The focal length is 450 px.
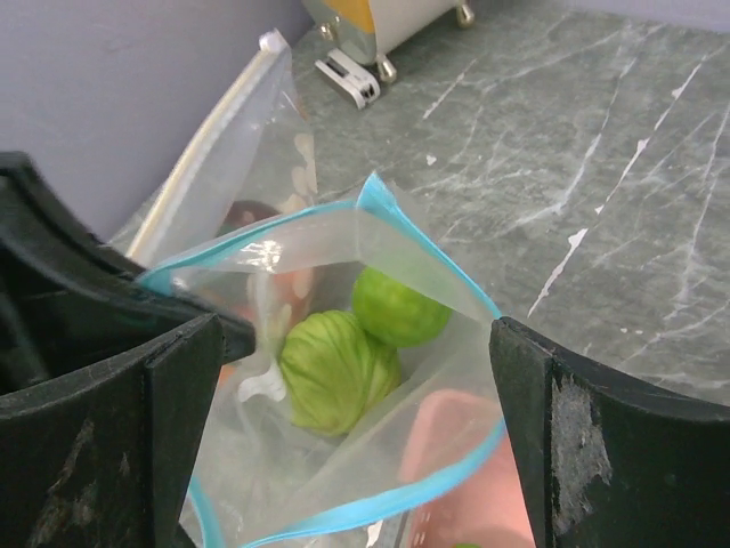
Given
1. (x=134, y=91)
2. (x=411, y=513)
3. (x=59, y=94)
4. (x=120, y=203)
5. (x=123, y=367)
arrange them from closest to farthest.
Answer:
(x=123, y=367) → (x=411, y=513) → (x=59, y=94) → (x=134, y=91) → (x=120, y=203)

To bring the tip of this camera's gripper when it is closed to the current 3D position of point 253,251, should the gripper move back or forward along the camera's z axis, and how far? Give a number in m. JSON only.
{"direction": "forward", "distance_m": 0.030}

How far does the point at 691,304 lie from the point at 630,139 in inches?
6.87

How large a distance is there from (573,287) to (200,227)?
0.998ft

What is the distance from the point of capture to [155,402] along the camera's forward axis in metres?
0.10

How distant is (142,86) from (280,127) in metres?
0.33

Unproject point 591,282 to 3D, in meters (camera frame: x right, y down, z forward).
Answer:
(0.188, 0.010, 0.385)

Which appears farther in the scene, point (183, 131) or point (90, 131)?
point (183, 131)

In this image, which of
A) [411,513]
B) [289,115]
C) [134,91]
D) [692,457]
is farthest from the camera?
[134,91]

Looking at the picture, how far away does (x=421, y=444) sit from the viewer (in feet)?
0.96

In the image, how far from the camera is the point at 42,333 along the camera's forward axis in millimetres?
160

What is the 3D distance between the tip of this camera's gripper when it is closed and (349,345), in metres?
0.17

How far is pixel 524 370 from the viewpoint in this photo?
121mm

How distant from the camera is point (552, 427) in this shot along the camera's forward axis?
10.2cm

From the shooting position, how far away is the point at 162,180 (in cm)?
65.3

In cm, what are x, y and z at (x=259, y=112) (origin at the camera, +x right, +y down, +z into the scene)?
(-8.8, -12.2, 34.4)

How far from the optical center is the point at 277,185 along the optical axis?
0.36 meters

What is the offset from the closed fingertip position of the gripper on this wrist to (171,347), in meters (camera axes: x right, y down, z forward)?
(-0.046, 0.002, -0.041)

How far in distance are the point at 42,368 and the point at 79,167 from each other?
1.664ft

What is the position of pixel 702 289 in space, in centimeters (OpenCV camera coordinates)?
(26.4, 1.5, 35.6)

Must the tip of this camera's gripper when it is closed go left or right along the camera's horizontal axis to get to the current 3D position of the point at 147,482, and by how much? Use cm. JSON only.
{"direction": "left", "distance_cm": 4.6}

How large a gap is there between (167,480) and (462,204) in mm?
397

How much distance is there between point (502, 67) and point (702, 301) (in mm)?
335

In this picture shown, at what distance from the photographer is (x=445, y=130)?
508mm

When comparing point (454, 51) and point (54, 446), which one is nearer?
point (54, 446)

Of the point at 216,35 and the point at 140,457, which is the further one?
the point at 216,35

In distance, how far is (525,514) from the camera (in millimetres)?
321
